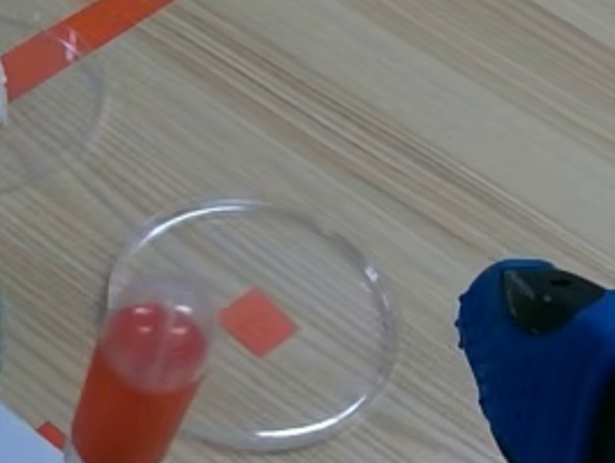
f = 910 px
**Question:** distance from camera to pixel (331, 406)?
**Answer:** 27.4 cm.

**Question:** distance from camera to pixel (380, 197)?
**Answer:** 33.3 cm.

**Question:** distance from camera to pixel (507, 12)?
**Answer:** 42.5 cm.

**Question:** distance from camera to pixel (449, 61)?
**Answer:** 39.3 cm.

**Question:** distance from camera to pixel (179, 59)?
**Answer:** 35.8 cm.

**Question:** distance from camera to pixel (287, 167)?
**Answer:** 33.3 cm.

